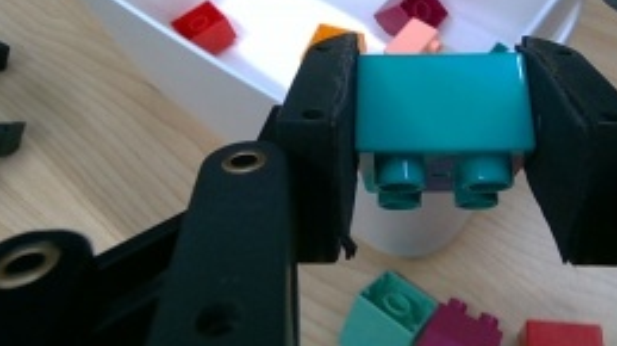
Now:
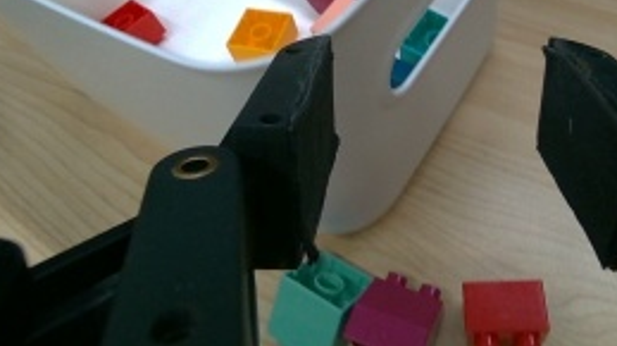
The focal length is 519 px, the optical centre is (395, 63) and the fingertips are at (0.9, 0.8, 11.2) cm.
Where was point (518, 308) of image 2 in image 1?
out of view
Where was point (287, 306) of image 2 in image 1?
[358, 323]
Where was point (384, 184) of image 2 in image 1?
[451, 214]
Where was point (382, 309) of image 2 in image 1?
[445, 334]
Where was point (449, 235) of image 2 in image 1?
[505, 266]
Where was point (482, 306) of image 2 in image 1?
[543, 344]
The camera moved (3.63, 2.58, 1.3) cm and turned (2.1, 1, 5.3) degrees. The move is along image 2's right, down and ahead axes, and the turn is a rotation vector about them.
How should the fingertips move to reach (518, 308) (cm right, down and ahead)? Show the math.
In image 1: out of view, so can't triangulate
Depth ≈ 19.8 cm
Right of the camera = (x - centre x) × depth / focal length = (518 - 395) × 19.8 / 519 = 4.7 cm
Down from the camera = (y - centre y) × depth / focal length = (308 - 63) × 19.8 / 519 = 9.3 cm
Offset = (right, down, depth) - fingertips = (4.7, 9.3, 19.8) - (0.9, 0.8, 11.2) = (3.8, 8.5, 8.6) cm
Between the fingers? no
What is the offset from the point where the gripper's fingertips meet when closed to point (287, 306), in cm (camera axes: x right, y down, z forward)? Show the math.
In image 1: (358, 323)
Lens distortion: small
Without the rotation = (358, 323) rotated by (-2.1, -1, -5.3) degrees = (374, 350)
Shift in x = 374 - 287 = 87 px
Pixels from centre = 374 - 395 = -21 px
Depth = (focal length × move right - pixels from centre × move ahead) / shift = (519 × 3.63 - (-21) × 1.3) / 87 = (1883.97 - (-27.3)) / 87 = 1911.27 / 87 = 22.0 cm
Right of the camera = (x - centre x) × depth / focal length = (287 - 395) × 22.0 / 519 = -4.6 cm
Down from the camera = (y - centre y) × depth / focal length = (306 - 63) × 22.0 / 519 = 10.3 cm
Offset = (right, down, depth) - fingertips = (-4.6, 10.3, 22.0) - (0.9, 0.8, 11.2) = (-5.5, 9.5, 10.8) cm
Between the fingers? no
